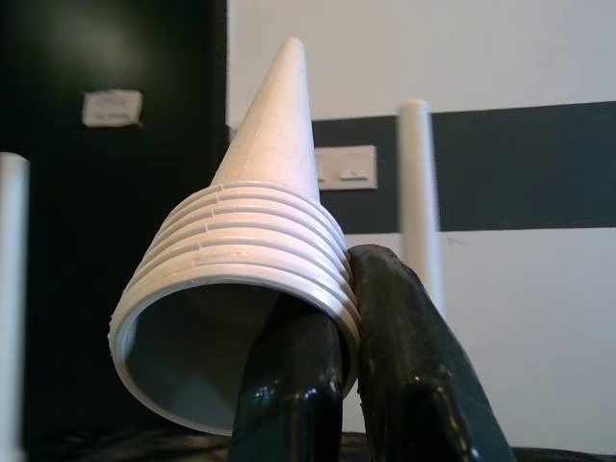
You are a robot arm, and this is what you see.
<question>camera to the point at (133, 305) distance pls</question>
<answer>Roughly 6.7cm</answer>
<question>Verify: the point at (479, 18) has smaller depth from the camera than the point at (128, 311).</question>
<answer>No</answer>
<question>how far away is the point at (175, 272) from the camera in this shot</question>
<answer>Roughly 6.5cm</answer>
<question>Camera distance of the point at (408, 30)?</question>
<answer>Roughly 86.0cm</answer>
